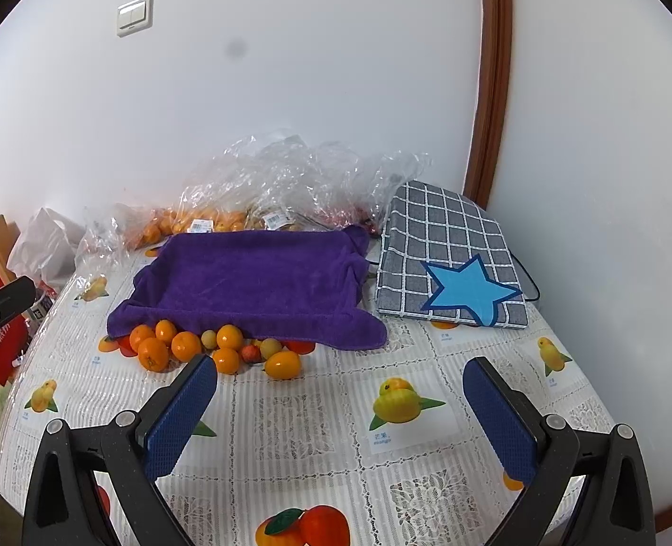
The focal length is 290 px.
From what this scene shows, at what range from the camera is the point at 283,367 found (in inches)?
12.04

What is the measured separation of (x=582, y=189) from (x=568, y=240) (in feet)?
0.339

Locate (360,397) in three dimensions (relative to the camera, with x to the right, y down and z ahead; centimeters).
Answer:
(2.7, 13.7, 29.9)

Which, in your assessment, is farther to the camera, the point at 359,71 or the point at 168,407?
the point at 359,71

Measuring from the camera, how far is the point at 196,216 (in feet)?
1.832

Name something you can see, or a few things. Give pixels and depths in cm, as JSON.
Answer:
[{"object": "blue star", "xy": [472, 291], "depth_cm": 40.9}, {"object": "purple towel", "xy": [258, 277], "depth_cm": 45.5}]

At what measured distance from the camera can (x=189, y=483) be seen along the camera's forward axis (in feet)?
0.659

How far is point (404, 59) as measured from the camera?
49.9 cm

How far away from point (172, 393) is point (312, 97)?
61.2 centimetres

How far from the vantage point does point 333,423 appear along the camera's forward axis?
27.3 centimetres

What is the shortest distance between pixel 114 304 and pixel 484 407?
52.4 centimetres

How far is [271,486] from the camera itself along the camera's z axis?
21.3cm

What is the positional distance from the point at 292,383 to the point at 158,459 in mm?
263

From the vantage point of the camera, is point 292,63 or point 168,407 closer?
point 168,407

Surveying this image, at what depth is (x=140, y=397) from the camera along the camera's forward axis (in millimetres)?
271

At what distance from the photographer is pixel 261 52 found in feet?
1.497

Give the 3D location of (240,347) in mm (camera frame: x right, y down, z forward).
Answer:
(-117, 90, 335)

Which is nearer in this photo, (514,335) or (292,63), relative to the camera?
(514,335)
